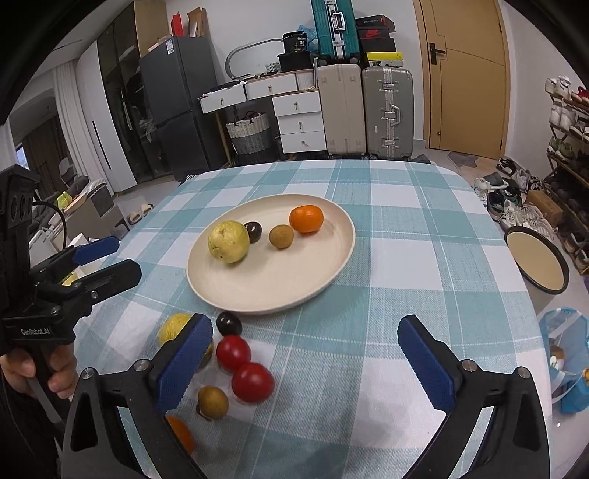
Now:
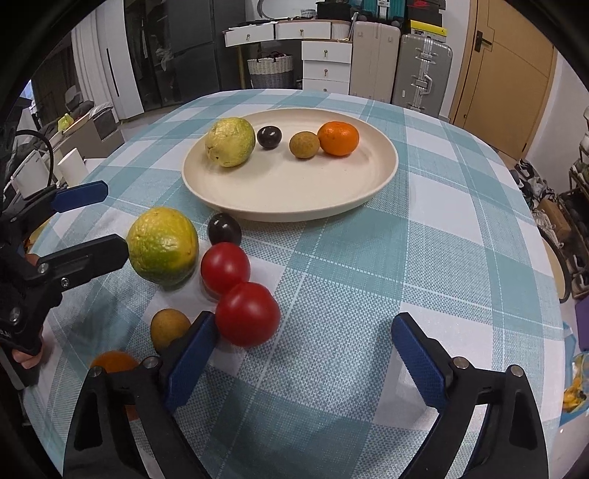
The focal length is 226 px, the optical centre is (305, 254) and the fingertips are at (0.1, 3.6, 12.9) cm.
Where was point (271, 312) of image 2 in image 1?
[268, 380]
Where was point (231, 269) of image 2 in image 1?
[237, 354]
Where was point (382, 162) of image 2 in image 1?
[344, 237]
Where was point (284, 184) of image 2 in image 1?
[269, 277]
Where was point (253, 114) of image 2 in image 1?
[235, 210]
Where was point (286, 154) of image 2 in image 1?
[269, 246]
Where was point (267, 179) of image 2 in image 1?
[257, 275]
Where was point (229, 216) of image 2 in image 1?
[230, 313]
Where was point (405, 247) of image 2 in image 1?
[367, 312]
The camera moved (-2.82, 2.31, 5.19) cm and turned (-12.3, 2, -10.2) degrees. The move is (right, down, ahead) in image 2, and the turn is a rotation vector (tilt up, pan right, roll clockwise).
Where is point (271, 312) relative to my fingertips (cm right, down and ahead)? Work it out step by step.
Match in image 1: (268, 380)
Lens distortion: too large to triangulate
Depth by eye ≈ 10.0 cm
Right of the camera = (x - centre x) × depth / focal length = (271 - 305) × 10.0 / 226 = -1.5 cm
Down from the camera = (y - centre y) × depth / focal length = (312 - 254) × 10.0 / 226 = 2.6 cm
Offset = (right, down, depth) - fingertips = (-1.5, 2.6, 10.0) - (0.1, 3.6, 12.9) = (-1.6, -1.0, -2.9) cm
Would the fingertips close on that exact spot? maybe
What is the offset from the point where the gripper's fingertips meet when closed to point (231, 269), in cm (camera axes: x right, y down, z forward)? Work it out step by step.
Match in image 1: (237, 354)
Lens distortion: too large to triangulate
Depth by eye ≈ 11.2 cm
Right of the camera = (x - centre x) × depth / focal length = (231 - 305) × 11.2 / 226 = -3.7 cm
Down from the camera = (y - centre y) × depth / focal length = (269 - 254) × 11.2 / 226 = 0.7 cm
Offset = (right, down, depth) - fingertips = (-3.7, 0.7, 11.2) - (0.1, 3.6, 12.9) = (-3.8, -2.9, -1.7) cm
Would the fingertips close on that exact spot? no
